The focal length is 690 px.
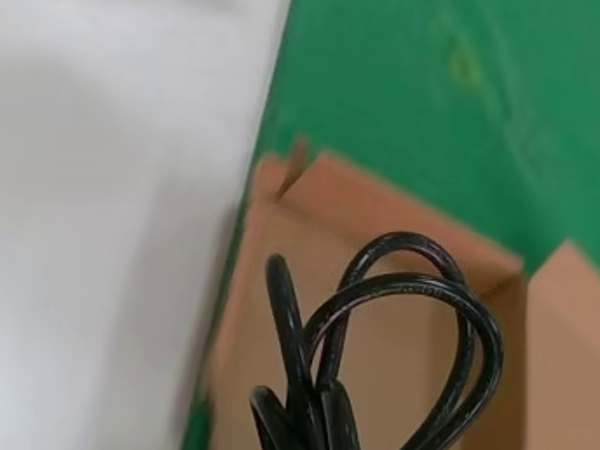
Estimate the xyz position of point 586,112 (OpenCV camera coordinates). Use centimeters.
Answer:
(29.2, -11.3, 71.8)

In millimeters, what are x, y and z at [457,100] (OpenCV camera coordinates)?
(137, -107, 611)

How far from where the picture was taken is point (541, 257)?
0.57 m

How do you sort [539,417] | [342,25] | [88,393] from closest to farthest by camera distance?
[88,393]
[539,417]
[342,25]

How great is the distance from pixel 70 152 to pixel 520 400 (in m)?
0.32

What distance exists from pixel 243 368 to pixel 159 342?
0.164ft

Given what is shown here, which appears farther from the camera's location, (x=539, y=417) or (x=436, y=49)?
(x=436, y=49)

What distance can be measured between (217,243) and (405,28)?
301 mm

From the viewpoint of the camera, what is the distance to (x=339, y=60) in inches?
21.82

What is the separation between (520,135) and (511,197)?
7.9 cm

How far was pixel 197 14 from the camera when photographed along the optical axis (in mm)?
506

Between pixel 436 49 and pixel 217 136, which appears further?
pixel 436 49

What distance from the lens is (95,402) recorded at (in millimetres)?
344

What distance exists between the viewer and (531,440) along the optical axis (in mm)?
416

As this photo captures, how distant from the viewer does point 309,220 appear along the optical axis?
1.505 ft

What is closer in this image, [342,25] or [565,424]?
[565,424]

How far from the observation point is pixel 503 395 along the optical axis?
44.3 centimetres

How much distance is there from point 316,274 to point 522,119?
31.0 cm

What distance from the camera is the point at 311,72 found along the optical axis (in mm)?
531

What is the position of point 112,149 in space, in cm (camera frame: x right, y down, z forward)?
(-11.4, -4.6, 41.8)

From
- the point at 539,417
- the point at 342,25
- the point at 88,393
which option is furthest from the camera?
the point at 342,25

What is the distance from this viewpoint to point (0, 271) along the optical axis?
0.35 m

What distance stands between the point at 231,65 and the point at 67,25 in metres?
0.12
